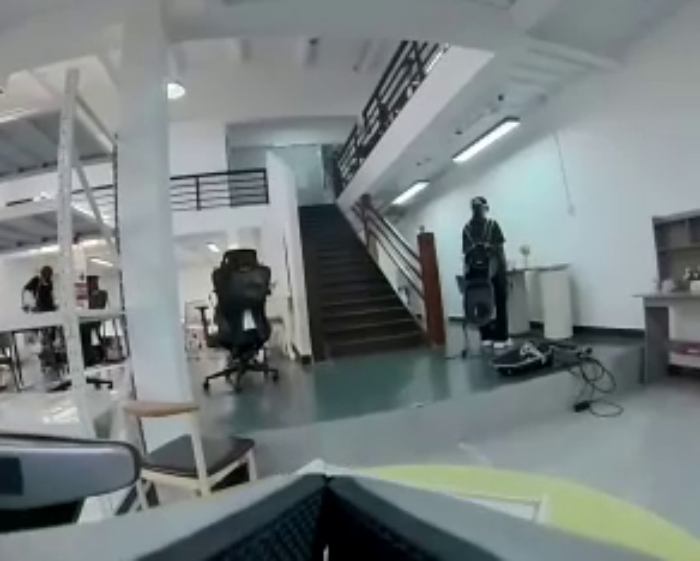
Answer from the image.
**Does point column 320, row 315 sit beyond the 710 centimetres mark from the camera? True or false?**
false

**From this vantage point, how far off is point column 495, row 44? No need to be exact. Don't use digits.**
two hundred thirty-five centimetres

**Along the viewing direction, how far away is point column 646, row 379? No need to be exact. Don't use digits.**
two hundred forty centimetres

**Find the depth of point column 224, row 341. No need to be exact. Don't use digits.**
two hundred ninety-seven centimetres

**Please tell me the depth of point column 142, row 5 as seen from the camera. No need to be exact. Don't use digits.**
one hundred sixty-nine centimetres

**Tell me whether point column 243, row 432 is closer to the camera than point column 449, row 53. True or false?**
true

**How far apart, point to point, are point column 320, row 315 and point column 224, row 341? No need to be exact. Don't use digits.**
one hundred eighteen centimetres

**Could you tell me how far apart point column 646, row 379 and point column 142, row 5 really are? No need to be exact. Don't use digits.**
four hundred thirty-six centimetres

